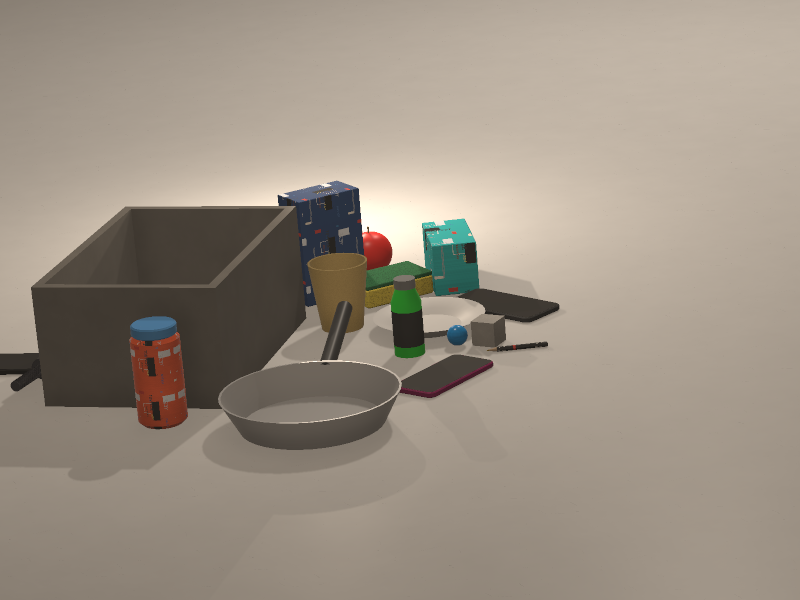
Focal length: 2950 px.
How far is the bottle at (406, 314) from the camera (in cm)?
417.3
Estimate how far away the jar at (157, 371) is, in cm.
384.6
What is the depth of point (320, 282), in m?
4.173
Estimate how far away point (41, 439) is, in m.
3.873
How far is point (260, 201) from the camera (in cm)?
489.7
